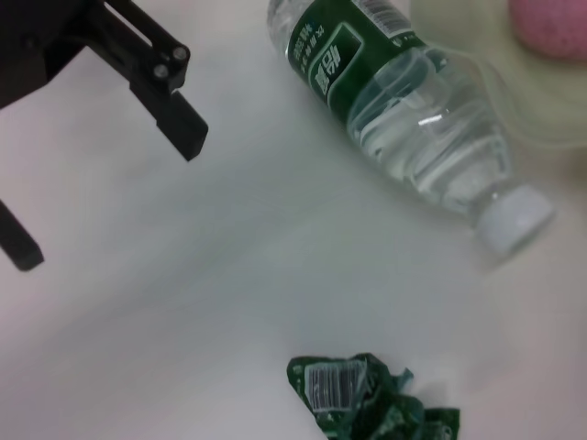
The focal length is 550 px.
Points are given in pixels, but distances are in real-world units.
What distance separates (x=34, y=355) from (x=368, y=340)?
6.86 inches

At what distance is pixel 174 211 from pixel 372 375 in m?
0.142

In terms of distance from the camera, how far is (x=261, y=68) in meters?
0.339

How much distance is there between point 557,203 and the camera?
0.917 ft

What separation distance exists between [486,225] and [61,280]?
223mm

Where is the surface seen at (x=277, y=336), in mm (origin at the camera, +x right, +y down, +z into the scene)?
(-11, 58, 276)

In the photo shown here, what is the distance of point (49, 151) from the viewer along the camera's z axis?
1.120ft

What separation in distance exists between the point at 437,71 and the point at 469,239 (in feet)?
0.279

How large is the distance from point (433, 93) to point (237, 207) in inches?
4.80

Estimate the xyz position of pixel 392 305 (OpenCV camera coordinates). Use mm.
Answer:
(46, 42, 273)

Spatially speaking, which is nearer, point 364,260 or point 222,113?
point 364,260

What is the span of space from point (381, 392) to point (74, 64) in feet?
0.918

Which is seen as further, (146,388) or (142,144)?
(142,144)

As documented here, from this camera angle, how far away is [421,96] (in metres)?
0.246

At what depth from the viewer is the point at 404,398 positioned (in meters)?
0.245

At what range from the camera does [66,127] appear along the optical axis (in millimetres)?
346

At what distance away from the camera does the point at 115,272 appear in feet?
0.997

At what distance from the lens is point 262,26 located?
35.1 cm

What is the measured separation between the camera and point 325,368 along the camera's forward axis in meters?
0.255

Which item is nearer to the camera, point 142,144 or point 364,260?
point 364,260

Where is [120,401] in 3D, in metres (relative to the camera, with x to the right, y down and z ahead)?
(-0.088, 0.089, 0.277)
